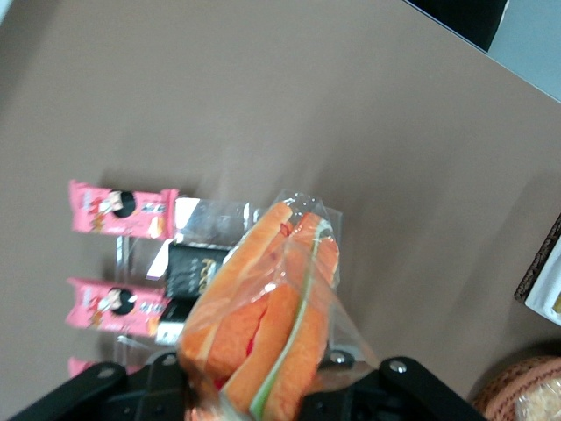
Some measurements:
sandwich position in the image: (263, 324)
viewer distance to the spot at pixel (547, 390): 428 millimetres
